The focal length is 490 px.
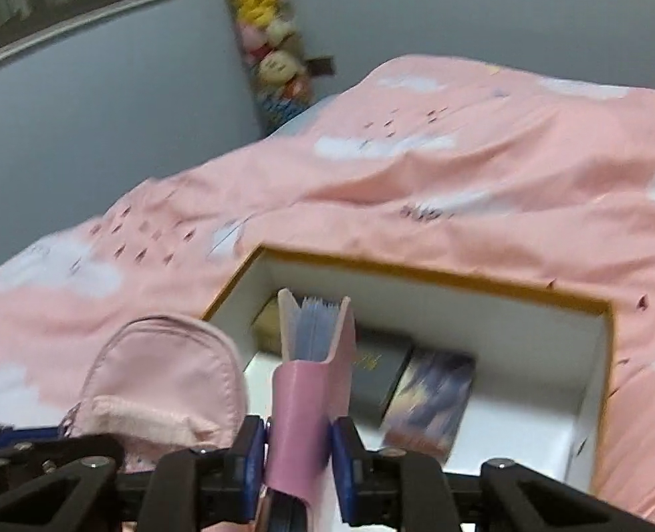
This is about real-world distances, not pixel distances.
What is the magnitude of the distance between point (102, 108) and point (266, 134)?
86.4cm

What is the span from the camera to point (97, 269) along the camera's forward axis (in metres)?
0.586

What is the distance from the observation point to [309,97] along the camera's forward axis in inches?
83.33

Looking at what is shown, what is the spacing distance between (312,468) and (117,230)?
24.65 inches

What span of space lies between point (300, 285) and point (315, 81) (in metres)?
1.938

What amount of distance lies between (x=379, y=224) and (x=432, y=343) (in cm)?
20.3

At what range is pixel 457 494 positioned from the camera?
0.087 m

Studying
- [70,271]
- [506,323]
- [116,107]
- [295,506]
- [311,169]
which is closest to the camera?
[295,506]

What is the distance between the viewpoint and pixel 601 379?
28.9 cm

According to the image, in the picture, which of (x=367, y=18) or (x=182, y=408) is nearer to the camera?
(x=182, y=408)

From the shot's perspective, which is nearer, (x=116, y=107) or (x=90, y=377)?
(x=90, y=377)

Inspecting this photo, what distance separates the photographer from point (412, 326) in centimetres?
41.4

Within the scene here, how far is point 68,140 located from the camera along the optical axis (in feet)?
4.632

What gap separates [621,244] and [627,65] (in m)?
1.477

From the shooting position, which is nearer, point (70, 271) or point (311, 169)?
point (70, 271)

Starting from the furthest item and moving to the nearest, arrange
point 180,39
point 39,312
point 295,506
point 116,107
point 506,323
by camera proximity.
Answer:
1. point 180,39
2. point 116,107
3. point 39,312
4. point 506,323
5. point 295,506

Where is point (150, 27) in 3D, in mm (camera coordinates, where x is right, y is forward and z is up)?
(-630, 1611, 886)

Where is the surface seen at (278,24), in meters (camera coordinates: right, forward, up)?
(-0.191, 1.916, 1.009)

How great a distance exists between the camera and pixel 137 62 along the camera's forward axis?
1598 mm

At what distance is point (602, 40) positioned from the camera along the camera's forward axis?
149.7 cm

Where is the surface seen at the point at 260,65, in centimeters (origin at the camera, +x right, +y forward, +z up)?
(-27.6, 202.3, 86.4)

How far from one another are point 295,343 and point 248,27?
2078 millimetres

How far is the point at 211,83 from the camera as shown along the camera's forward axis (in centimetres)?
193.1
